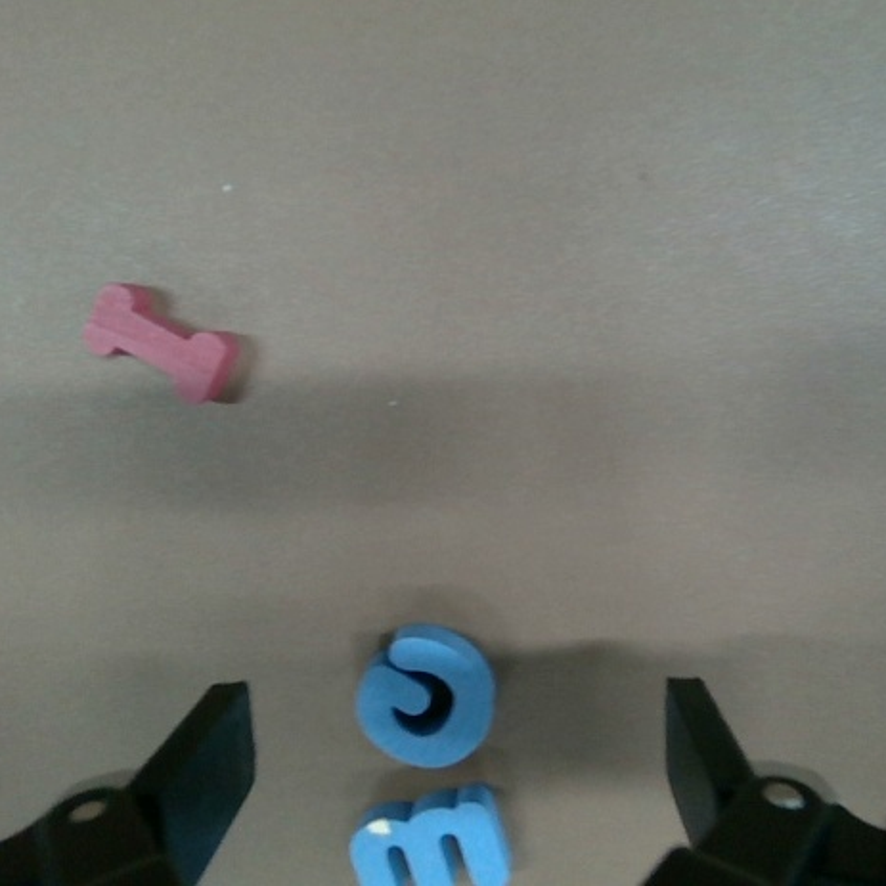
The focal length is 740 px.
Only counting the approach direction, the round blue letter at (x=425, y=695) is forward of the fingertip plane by 8 mm.
